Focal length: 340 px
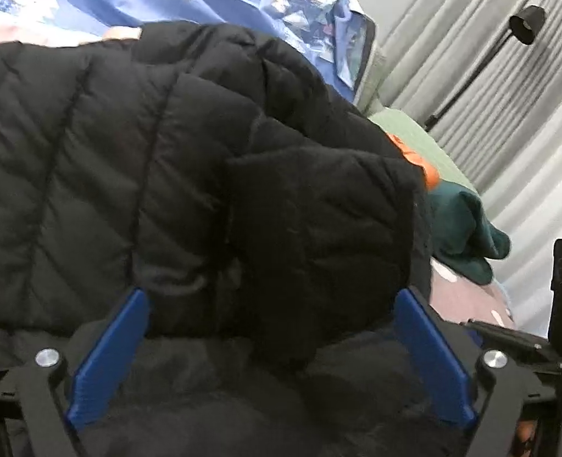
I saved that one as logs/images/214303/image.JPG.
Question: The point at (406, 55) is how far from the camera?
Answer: 1.49 metres

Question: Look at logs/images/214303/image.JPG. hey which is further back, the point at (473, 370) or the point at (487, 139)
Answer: The point at (487, 139)

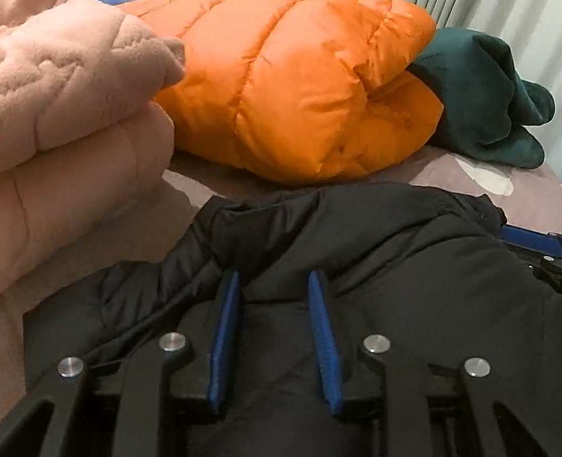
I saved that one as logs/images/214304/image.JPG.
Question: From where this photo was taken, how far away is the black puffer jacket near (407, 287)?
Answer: 0.12 metres

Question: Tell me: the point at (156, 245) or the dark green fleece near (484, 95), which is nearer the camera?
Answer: The point at (156, 245)

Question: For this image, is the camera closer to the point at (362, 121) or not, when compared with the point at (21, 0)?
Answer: No

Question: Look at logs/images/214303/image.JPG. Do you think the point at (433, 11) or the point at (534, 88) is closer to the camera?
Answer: The point at (534, 88)

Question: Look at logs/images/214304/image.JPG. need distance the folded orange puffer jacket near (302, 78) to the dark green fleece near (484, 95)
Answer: 0.23 metres

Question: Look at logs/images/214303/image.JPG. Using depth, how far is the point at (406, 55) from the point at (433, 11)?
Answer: 0.30 metres

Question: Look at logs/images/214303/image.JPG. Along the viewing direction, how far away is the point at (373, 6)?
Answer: 1.36 metres

